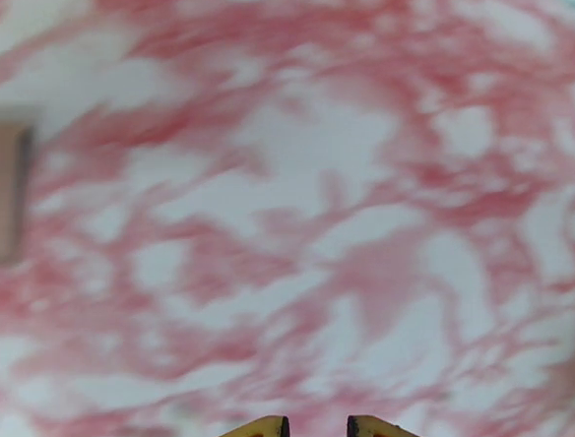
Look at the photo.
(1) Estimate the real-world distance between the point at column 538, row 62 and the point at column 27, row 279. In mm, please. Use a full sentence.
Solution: The direct distance between the point at column 538, row 62 and the point at column 27, row 279 works out to 398 mm.
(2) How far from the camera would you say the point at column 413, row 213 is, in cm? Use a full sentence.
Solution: Measured from the camera, the point at column 413, row 213 is 24.3 cm away.
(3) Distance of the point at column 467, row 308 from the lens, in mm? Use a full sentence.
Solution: From the lens, the point at column 467, row 308 is about 247 mm away.
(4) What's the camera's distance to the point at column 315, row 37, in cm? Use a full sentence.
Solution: Along the camera's viewing axis, the point at column 315, row 37 is 23.9 cm out.
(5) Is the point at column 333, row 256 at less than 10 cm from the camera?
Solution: no
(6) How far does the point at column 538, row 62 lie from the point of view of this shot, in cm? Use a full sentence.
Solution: Measured from the camera, the point at column 538, row 62 is 28.3 cm away.
